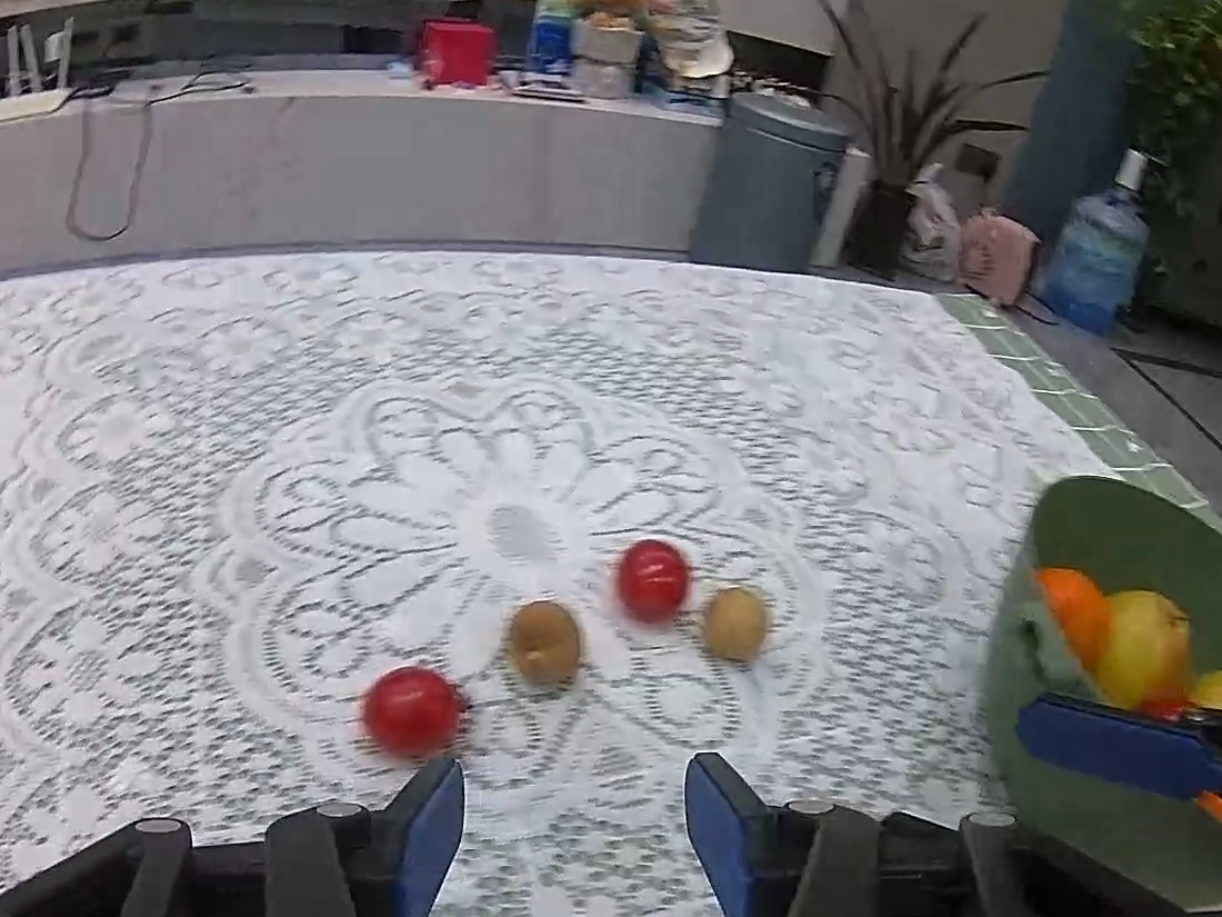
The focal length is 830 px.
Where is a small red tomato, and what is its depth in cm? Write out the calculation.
Pixel: (652, 569)
Edge pixels: (653, 540), (653, 621)
Apparent size = 621 − 540 = 81 px
True size ≈ 3.0 cm
Depth = focal length × true size / apparent size = 830 × 3.0 / 81 = 30.7 cm
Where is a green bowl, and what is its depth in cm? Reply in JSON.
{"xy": [1109, 529], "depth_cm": 31.9}
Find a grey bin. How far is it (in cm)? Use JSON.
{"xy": [781, 152], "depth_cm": 135.9}
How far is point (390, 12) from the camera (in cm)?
141.1
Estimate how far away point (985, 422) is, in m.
0.505
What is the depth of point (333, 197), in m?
1.393
